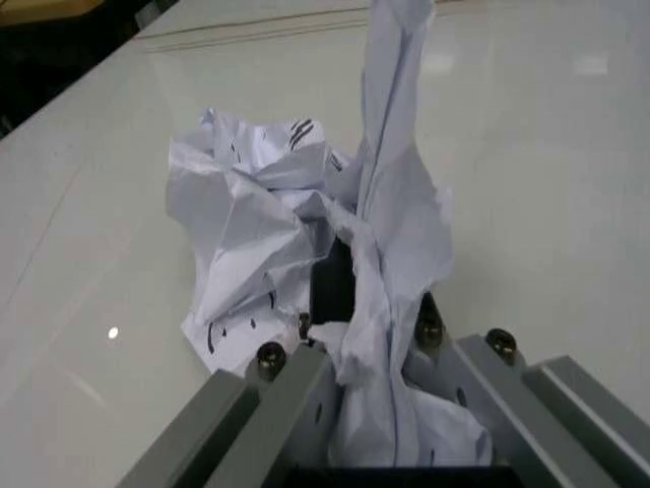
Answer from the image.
Question: Which is more close to camera, the point at [123, 298] or the point at [65, 23]?
Options: the point at [65, 23] | the point at [123, 298]
Answer: the point at [123, 298]

Question: Which is more close to camera, the point at [69, 348] or the point at [263, 78]?
Options: the point at [69, 348] | the point at [263, 78]
Answer: the point at [69, 348]

Question: Which is more close to camera, the point at [577, 277] or the point at [611, 115]?
Options: the point at [577, 277] | the point at [611, 115]
Answer: the point at [577, 277]

